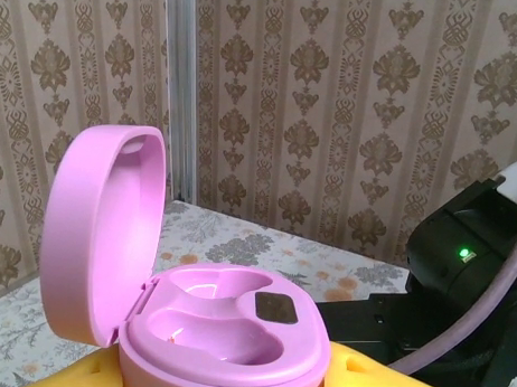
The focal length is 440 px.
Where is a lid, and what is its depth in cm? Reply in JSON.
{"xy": [104, 284], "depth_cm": 8.5}
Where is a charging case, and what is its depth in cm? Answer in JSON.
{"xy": [224, 345], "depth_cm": 8.2}
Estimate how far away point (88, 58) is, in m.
0.689
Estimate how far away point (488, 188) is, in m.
0.247
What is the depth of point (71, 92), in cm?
67.7
